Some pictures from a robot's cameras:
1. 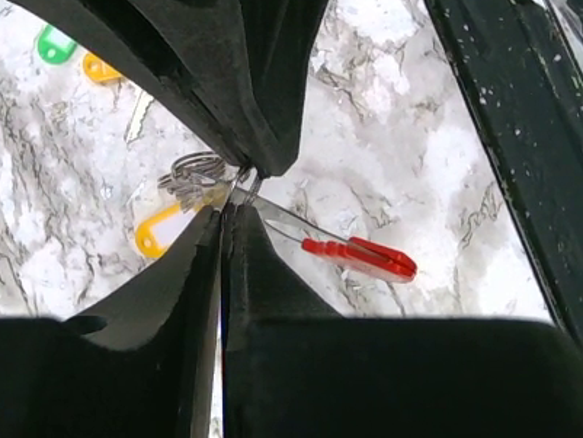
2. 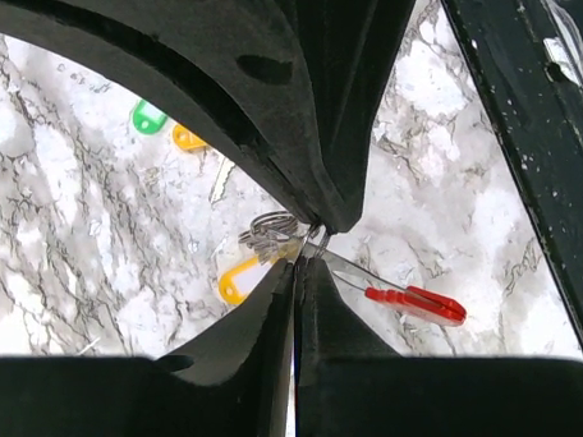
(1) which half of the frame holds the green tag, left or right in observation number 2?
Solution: Left.
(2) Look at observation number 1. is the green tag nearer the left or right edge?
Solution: Left.
